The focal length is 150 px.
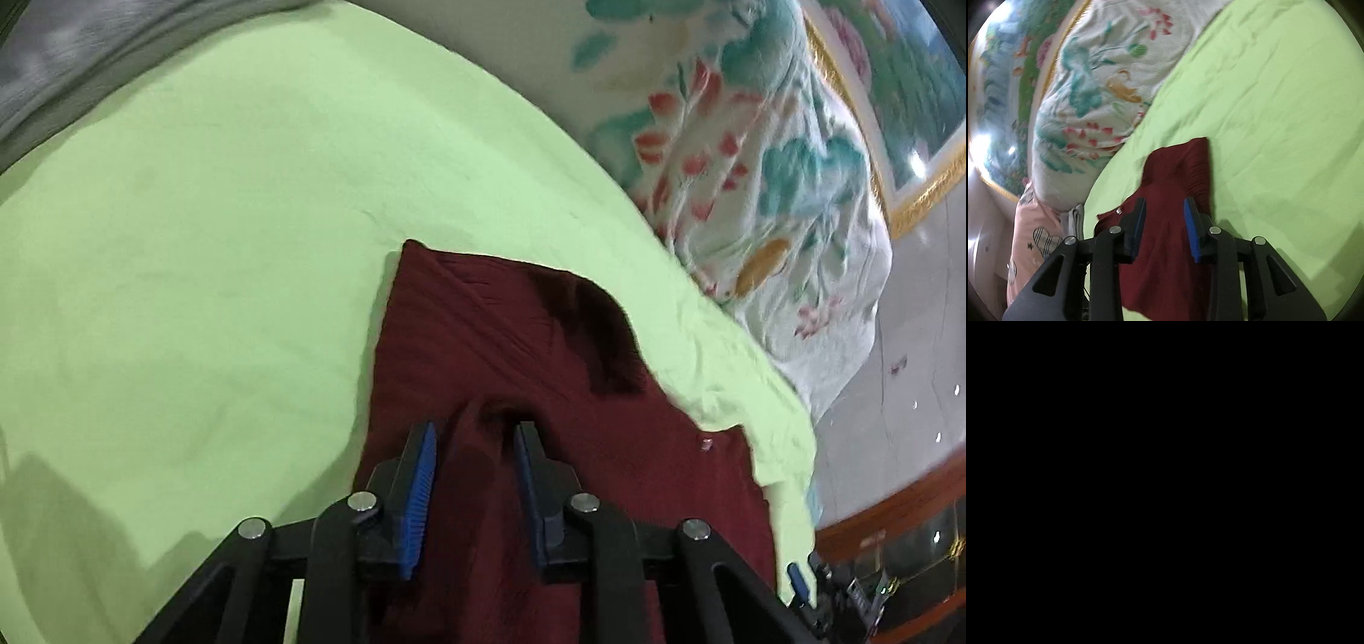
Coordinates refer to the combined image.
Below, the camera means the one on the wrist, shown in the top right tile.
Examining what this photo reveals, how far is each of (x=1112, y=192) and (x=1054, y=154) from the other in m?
0.310

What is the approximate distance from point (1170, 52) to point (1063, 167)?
1.988ft

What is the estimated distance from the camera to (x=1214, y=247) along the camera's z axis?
0.067 metres

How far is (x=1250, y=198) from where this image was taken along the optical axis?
4.92 inches

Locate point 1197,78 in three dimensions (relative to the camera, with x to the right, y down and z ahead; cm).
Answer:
(7.2, -17.3, 27.8)

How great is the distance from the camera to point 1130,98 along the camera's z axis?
443mm

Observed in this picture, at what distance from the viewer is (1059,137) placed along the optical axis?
46.8 cm

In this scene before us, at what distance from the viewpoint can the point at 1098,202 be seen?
544mm

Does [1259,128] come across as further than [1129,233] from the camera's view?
Yes

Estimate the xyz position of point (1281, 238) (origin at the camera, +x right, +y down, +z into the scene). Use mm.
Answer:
(95, 63, 82)

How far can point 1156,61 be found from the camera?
38.6 cm

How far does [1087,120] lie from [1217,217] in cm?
49.3

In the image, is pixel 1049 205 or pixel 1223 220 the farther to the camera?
pixel 1049 205

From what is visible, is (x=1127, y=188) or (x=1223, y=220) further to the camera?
(x=1127, y=188)

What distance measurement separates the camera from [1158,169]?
26.3 centimetres

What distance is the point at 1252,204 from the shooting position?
12.0 cm

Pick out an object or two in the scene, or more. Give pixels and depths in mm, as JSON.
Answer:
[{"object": "bulky floral quilt", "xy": [1097, 86], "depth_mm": 417}]

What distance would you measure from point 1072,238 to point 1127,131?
0.475m
